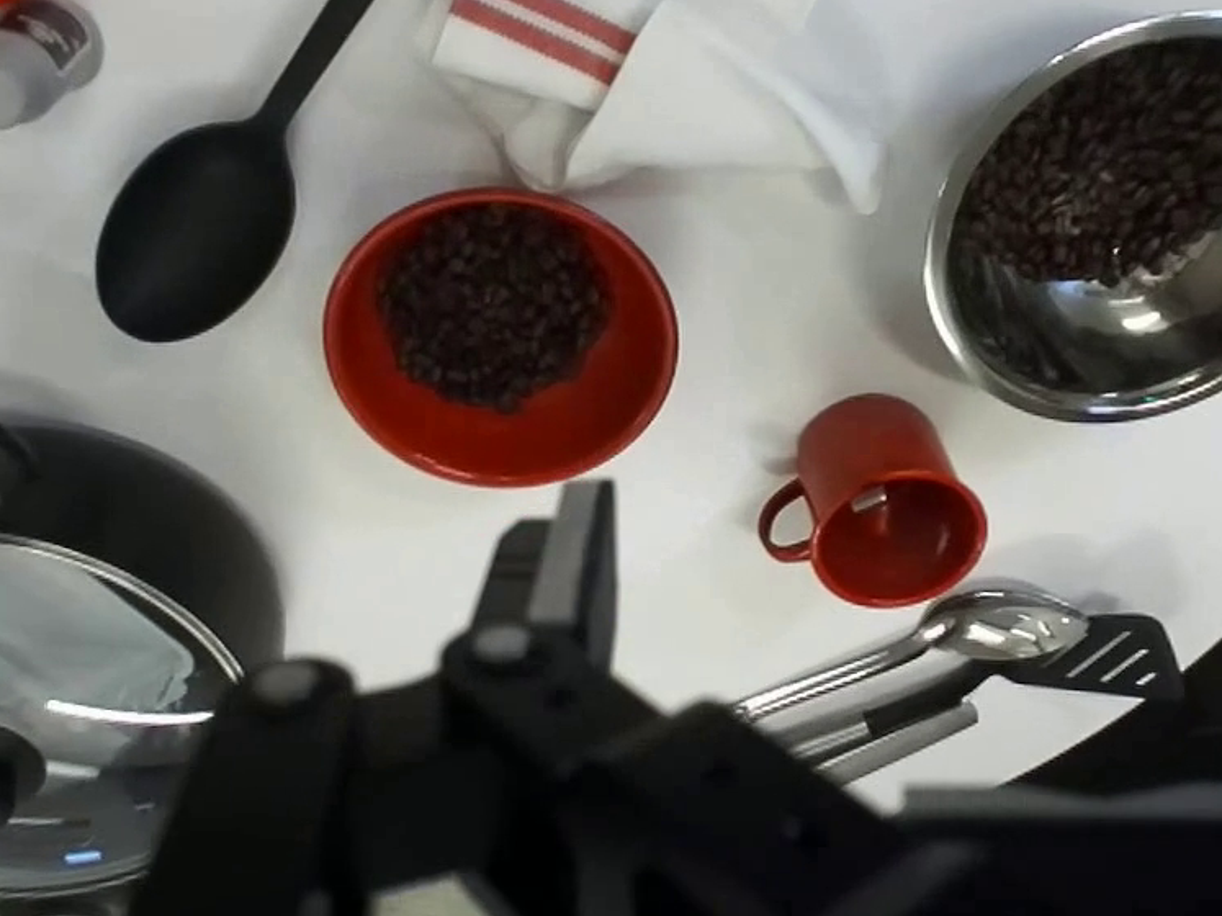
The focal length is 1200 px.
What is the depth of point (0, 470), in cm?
53.3
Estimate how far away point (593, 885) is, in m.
0.098
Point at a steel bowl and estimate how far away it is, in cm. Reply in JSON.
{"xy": [1139, 363], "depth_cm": 61.8}
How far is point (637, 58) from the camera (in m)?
0.503
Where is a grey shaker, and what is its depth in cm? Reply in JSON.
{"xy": [2, 84], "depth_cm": 47.7}
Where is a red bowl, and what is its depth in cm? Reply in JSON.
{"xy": [632, 375], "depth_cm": 60.4}
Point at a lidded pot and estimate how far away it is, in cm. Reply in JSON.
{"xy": [206, 522], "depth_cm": 62.9}
